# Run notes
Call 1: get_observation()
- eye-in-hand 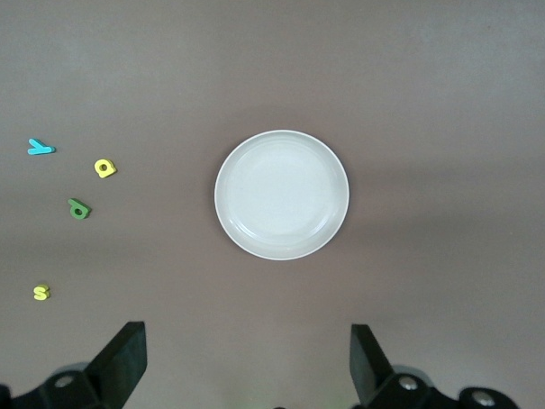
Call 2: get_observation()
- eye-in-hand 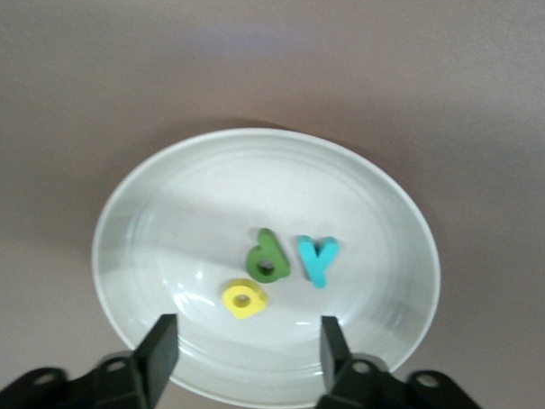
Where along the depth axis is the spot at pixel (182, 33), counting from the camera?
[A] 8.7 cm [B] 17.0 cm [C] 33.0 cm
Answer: B
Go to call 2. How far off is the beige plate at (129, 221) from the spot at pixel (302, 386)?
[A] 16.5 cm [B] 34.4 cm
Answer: A
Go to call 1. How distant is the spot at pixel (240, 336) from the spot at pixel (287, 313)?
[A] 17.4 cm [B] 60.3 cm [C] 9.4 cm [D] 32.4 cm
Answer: C
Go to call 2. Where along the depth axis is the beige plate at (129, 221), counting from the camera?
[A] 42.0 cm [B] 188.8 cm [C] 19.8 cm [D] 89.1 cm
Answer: C
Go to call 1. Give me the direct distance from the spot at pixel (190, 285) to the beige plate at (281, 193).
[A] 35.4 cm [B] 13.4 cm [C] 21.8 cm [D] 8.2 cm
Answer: C
